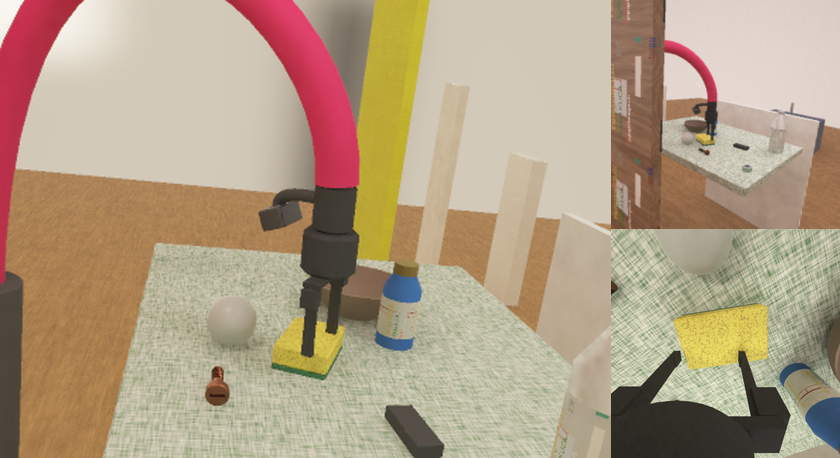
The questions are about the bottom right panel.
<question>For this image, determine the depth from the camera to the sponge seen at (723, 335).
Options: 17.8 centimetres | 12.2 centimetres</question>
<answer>12.2 centimetres</answer>
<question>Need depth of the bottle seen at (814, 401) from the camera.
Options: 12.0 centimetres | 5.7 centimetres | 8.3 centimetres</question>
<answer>12.0 centimetres</answer>
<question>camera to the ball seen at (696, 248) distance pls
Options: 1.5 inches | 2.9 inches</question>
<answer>2.9 inches</answer>
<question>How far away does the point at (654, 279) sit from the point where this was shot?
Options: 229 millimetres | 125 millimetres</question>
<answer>125 millimetres</answer>
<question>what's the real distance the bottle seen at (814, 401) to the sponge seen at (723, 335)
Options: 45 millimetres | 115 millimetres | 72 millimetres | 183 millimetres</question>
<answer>115 millimetres</answer>
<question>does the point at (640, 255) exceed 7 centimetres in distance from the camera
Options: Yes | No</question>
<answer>Yes</answer>
